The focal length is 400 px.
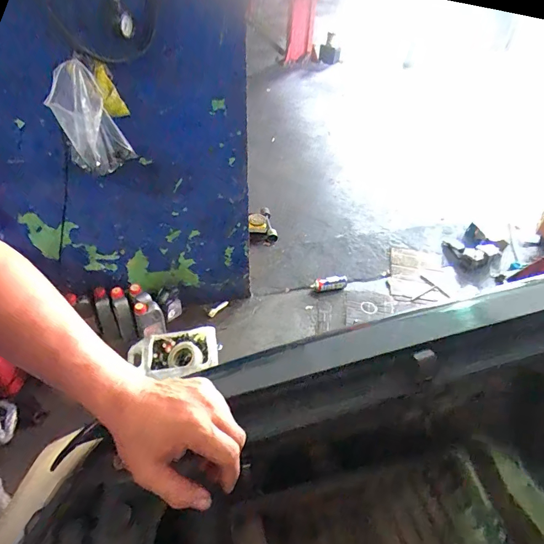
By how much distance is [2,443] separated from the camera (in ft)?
4.493

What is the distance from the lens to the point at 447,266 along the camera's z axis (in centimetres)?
223.3

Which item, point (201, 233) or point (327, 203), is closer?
point (201, 233)

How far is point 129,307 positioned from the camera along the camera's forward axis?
1.672m

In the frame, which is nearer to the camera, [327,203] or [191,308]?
[191,308]

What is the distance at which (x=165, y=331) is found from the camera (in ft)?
5.536

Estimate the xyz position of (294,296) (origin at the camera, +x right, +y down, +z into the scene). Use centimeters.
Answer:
(11.3, 12.2, 203.0)

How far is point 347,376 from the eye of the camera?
45.8cm

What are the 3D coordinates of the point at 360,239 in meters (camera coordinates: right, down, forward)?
(0.516, -0.188, 2.331)

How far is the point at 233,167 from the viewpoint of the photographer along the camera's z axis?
1.564 metres

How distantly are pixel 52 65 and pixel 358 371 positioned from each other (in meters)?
1.232

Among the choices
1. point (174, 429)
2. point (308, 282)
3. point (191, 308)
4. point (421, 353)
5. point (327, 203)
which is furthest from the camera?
point (327, 203)

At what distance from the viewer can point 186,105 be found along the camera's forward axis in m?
1.384

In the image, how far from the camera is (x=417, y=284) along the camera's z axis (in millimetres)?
2183

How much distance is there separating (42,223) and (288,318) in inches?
44.44

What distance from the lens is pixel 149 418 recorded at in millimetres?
367

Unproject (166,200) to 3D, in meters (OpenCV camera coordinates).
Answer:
(-0.417, -0.282, 1.581)

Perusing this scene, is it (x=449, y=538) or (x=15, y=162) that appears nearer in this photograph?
(x=449, y=538)

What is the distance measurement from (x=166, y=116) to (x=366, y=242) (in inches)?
52.52

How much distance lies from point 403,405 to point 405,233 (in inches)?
76.26

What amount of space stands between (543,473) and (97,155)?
1.314 m

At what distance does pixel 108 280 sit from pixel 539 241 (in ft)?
7.968

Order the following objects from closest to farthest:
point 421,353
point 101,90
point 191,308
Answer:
point 421,353, point 101,90, point 191,308
